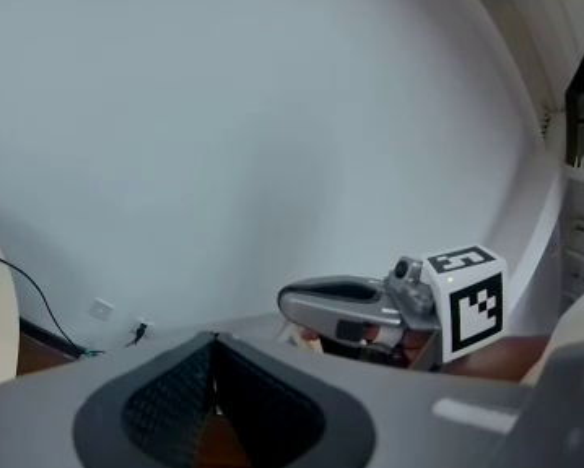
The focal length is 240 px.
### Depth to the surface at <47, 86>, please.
43.9 centimeters

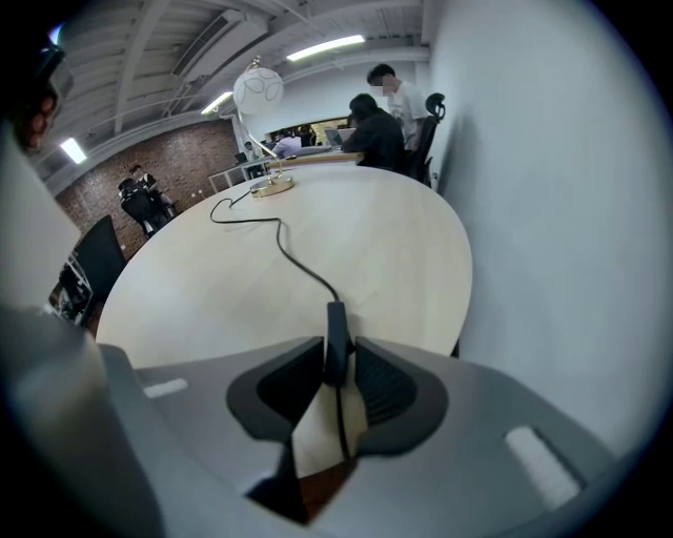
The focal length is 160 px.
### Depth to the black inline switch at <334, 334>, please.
10.9 centimeters

